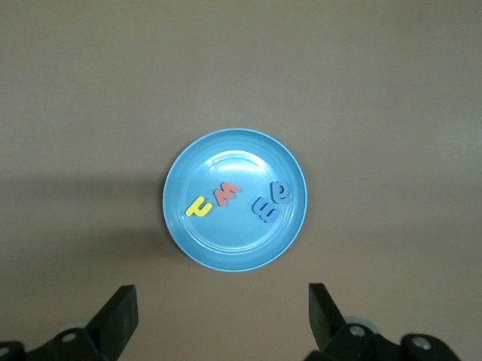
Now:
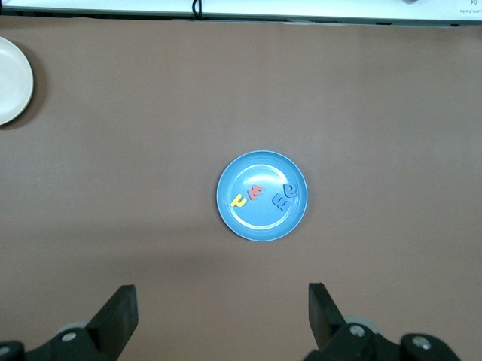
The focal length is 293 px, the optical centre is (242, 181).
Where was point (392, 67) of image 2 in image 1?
[440, 12]
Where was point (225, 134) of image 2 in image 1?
[181, 98]
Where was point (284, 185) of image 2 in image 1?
[271, 184]
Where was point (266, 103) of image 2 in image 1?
[251, 52]
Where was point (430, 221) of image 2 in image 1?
[467, 240]
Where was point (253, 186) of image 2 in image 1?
[223, 185]
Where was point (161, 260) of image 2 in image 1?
[70, 299]
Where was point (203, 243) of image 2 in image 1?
[141, 271]
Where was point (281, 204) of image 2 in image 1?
[265, 214]
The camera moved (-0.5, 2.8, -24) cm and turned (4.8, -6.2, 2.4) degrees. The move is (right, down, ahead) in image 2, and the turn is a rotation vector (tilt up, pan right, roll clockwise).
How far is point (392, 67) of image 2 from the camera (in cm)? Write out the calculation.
Same point in image 1: (440, 12)
Lens distortion: small
Corrected for the turn = (440, 12) rotated by (-4.8, 6.2, -2.4) degrees = (472, 22)
Parallax in x = 472 − 392 = 80 px
Pixels from centre = 472 − 242 = 230 px
Depth = (focal length × move right − pixels from centre × move ahead) ÷ parallax = (293 × (-0.5) − 230 × (-24)) ÷ 80 = (-146.5 − (-5520)) ÷ 80 = 5373.5 ÷ 80 = 67.2 cm
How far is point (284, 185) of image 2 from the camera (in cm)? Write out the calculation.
Same point in image 1: (271, 184)
Lens distortion: small
Corrected for the turn = (271, 184) rotated by (-4.8, 6.2, -2.4) degrees = (304, 207)
Parallax in y = 207 − 185 = 22 px
Pixels from centre = 207 − 181 = 26 px
Depth = (focal length × move down − pixels from centre × move ahead) ÷ parallax = (293 × 2.8 − 26 × (-24)) ÷ 22 = (820.4 − (-624)) ÷ 22 = 1444.4 ÷ 22 = 65.7 cm
